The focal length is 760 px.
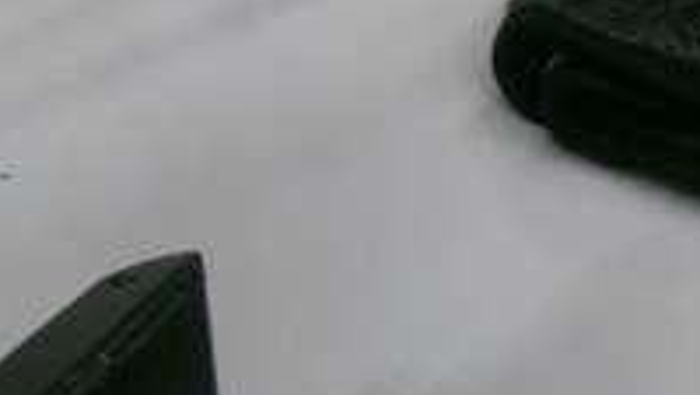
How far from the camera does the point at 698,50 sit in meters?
0.161

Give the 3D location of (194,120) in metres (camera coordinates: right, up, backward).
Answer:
(-0.034, 0.017, -0.179)

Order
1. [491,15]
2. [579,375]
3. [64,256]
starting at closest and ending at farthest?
[579,375]
[64,256]
[491,15]

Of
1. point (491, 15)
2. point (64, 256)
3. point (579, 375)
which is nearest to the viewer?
point (579, 375)

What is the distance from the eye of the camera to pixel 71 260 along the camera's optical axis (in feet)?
0.516

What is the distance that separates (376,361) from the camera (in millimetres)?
140

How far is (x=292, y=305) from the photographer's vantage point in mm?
148

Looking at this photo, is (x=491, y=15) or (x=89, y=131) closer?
(x=89, y=131)

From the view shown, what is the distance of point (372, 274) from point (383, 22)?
7.6 cm

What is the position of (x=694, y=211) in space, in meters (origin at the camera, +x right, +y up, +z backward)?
(0.076, -0.003, -0.158)

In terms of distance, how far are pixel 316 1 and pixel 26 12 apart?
7.1 cm

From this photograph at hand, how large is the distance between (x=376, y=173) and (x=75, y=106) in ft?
0.231

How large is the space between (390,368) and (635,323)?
1.93 inches

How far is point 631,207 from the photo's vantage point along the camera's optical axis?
0.159 m

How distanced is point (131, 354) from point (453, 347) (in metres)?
0.076

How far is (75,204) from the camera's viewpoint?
0.166m

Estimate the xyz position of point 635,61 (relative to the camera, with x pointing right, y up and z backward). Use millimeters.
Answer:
(61, 29, -158)

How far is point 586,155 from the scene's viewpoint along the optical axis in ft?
0.554

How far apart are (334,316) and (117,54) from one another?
0.293ft

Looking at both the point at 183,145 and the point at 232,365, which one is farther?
the point at 183,145

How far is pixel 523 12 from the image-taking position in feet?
0.546

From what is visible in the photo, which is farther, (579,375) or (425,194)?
(425,194)

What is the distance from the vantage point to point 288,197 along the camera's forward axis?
164 mm
